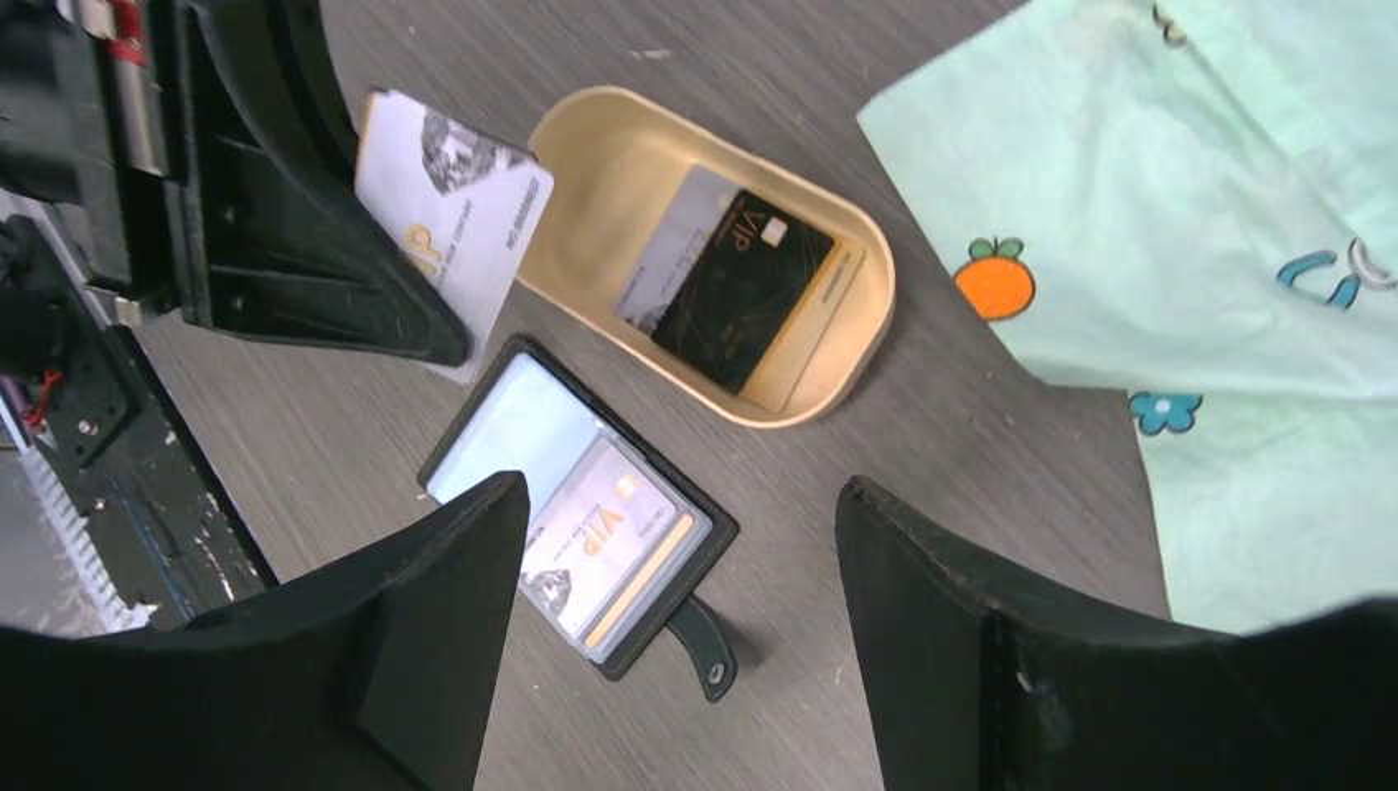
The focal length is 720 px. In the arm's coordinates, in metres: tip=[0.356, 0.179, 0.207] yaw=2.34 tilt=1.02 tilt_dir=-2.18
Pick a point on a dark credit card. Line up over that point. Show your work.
Dark credit card: pixel (764, 256)
Spot straight below the gripper: (804, 487)
Error right in the picture ≈ -0.015 m
Error up in the picture ≈ 0.108 m
Picture right, in the arm's axes = (cos(yaw), sin(yaw)) = (cos(2.34), sin(2.34)) = (-0.696, 0.718)
Picture up, in the arm's axes = (-sin(yaw), cos(yaw)) = (-0.718, -0.696)
Move = error right × picture right + error up × picture up = -0.015 × (-0.696, 0.718) + 0.108 × (-0.718, -0.696) = (-0.067, -0.086) m
Target = tip + move = (0.356, 0.179) + (-0.067, -0.086) = (0.289, 0.093) m
Distance to move = √((-0.067)² + (-0.086)²) = 0.109 m
Lined up already (within 0.02 m)? 0.109 ≥ 0.02, so no
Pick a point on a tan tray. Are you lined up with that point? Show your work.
Tan tray: pixel (619, 149)
Spot straight below the gripper: (804, 487)
Error right in the picture ≈ -0.091 m
Error up in the picture ≈ 0.175 m
Picture right, in the arm's axes = (cos(yaw), sin(yaw)) = (cos(2.34), sin(2.34)) = (-0.696, 0.718)
Picture up, in the arm's axes = (-sin(yaw), cos(yaw)) = (-0.718, -0.696)
Move = error right × picture right + error up × picture up = -0.091 × (-0.696, 0.718) + 0.175 × (-0.718, -0.696) = (-0.062, -0.187) m
Target = tip + move = (0.356, 0.179) + (-0.062, -0.187) = (0.294, -0.008) m
Distance to move = √((-0.062)² + (-0.187)²) = 0.197 m
Lined up (within 0.02 m)? 0.197 ≥ 0.02, so no
